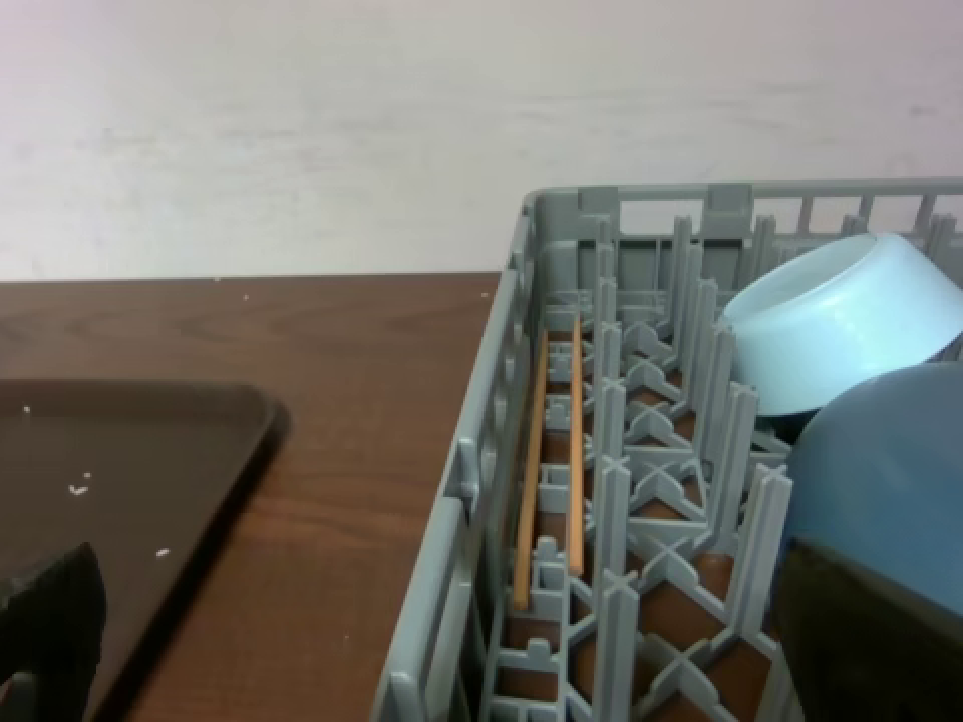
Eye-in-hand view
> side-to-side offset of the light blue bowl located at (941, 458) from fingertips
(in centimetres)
right 15.7 centimetres
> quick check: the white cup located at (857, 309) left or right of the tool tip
right
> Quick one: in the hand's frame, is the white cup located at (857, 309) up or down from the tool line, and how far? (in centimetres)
down 3.0 centimetres
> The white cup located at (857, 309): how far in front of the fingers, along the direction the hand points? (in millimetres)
203 millimetres
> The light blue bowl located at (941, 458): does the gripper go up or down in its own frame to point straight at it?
down
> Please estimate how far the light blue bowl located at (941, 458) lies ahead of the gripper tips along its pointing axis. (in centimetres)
10.1 centimetres
